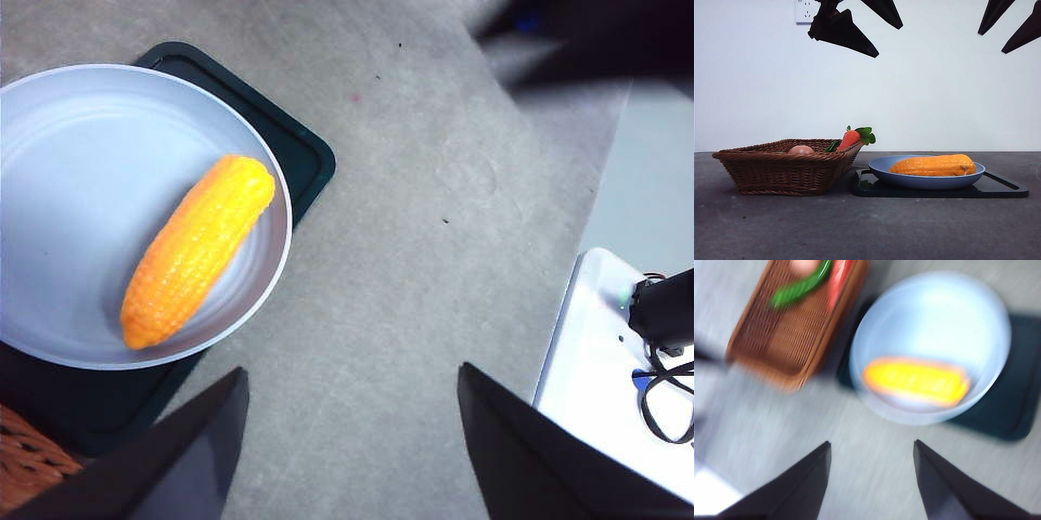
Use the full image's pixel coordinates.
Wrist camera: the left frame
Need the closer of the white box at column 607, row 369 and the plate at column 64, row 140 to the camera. the plate
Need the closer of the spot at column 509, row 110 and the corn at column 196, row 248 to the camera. the corn at column 196, row 248
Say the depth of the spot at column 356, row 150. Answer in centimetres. 42.0cm
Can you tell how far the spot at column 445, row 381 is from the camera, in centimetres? 37.0cm
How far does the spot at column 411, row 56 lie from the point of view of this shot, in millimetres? 487mm
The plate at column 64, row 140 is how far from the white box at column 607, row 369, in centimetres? 45.6cm
